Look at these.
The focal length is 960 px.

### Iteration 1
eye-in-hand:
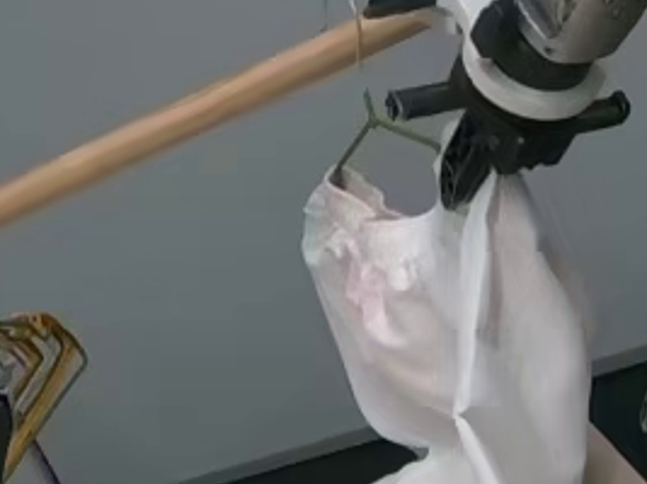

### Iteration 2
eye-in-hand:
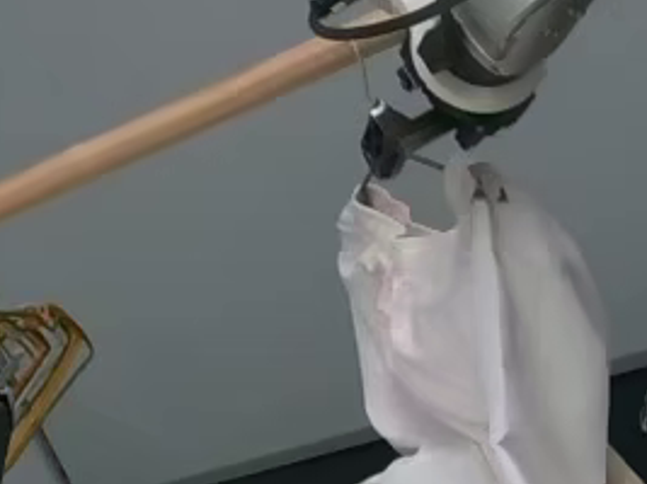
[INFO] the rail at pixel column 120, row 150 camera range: 69.0 cm
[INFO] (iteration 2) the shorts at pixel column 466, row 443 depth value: 55.6 cm
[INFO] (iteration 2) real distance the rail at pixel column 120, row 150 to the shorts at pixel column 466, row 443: 32.2 cm
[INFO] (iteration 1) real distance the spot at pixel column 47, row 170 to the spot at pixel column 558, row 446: 39.7 cm
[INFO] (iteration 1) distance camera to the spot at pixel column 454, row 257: 52.9 cm
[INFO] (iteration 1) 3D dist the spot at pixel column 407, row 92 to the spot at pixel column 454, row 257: 9.6 cm
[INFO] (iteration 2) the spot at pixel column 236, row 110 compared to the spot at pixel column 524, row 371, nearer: The spot at pixel column 524, row 371
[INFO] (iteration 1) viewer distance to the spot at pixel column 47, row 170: 67.6 cm
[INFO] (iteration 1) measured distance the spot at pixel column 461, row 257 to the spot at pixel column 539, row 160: 6.3 cm
